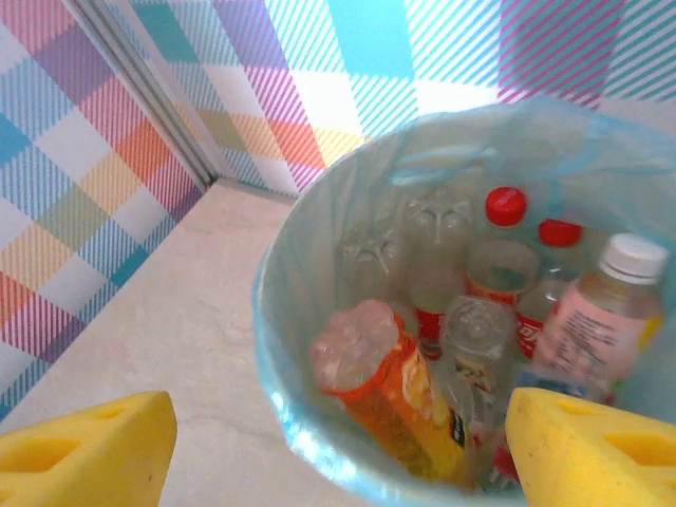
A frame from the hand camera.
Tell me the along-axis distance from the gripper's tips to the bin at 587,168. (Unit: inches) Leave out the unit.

8.4

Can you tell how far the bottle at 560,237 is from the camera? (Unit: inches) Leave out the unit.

12.3

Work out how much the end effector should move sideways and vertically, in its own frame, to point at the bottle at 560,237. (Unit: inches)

6.6 to the right, 2.1 down

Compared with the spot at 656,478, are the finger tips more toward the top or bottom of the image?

top

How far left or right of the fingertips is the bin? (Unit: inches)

6.8 to the right

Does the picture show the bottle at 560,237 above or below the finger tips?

above

